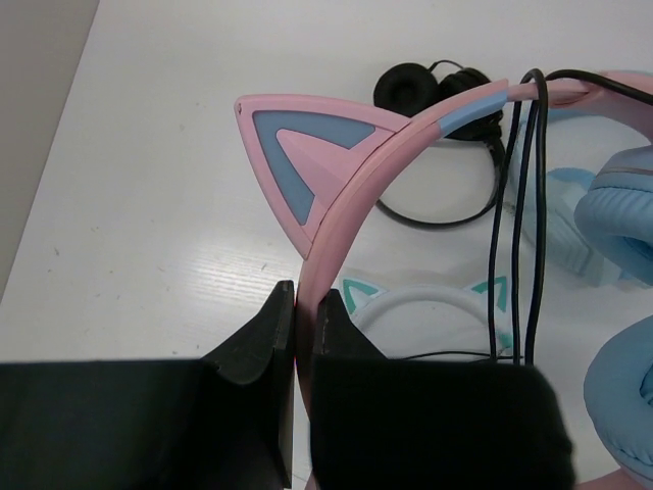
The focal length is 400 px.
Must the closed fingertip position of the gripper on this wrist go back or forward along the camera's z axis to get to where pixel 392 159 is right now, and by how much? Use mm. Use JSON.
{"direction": "back", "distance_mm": 31}

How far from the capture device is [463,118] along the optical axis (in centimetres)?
11.7

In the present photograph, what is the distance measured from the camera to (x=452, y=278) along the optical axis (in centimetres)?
42.2

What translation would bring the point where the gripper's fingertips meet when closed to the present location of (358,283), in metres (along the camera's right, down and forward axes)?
(0.039, 0.018, 0.257)

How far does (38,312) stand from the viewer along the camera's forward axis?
442 mm

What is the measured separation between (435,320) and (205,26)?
441 mm

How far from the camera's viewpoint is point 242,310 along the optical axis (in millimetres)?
430

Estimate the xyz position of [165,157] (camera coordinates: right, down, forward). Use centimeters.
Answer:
(-18.7, -10.6, 46.3)

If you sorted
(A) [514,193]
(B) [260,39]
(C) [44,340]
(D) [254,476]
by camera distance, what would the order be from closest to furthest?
1. (D) [254,476]
2. (A) [514,193]
3. (C) [44,340]
4. (B) [260,39]

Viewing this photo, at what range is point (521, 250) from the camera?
0.422 m

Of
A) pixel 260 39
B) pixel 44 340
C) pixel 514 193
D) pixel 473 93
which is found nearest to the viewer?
pixel 473 93

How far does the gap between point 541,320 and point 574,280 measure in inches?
2.20

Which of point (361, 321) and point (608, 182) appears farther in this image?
point (361, 321)

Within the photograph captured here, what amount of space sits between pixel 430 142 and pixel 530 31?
0.458m

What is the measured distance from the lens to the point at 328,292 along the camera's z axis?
0.433ft

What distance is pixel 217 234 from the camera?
445mm

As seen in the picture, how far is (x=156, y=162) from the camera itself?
1.519 ft

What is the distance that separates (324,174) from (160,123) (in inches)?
16.52

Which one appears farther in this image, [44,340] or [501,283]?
[44,340]

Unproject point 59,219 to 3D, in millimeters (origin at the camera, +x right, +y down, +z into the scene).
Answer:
(-308, -33, 458)

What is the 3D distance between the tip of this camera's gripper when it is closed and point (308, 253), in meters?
0.029

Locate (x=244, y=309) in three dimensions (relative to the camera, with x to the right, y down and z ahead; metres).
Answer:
(-0.088, 0.066, 0.430)

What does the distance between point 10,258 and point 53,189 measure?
0.091 meters

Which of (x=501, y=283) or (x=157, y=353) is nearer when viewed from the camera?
(x=501, y=283)

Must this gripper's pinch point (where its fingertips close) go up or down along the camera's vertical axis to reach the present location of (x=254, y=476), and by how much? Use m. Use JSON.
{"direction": "down", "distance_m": 0.020}

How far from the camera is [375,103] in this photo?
1.387 feet

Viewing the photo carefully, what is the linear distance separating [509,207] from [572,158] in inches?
3.58
